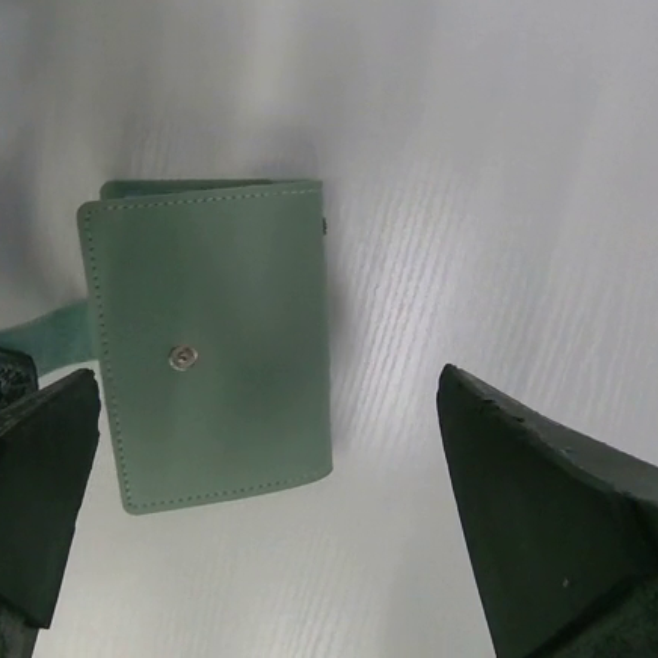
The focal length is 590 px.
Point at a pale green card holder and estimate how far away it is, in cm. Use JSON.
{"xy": [202, 319], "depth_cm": 18.8}
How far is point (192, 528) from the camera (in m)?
0.228
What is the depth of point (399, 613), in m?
0.240
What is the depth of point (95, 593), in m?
0.231
